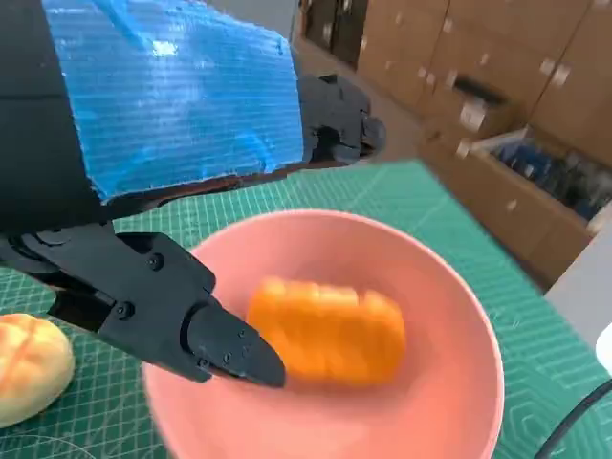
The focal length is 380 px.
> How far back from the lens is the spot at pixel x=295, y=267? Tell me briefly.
Close to 0.28 m.
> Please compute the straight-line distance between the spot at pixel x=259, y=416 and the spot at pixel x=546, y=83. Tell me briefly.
1.78 m or so.
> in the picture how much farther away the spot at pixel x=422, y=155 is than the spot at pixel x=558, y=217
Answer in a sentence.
Depth difference is 0.54 m.
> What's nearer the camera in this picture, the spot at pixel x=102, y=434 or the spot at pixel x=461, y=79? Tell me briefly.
Looks like the spot at pixel x=102, y=434.
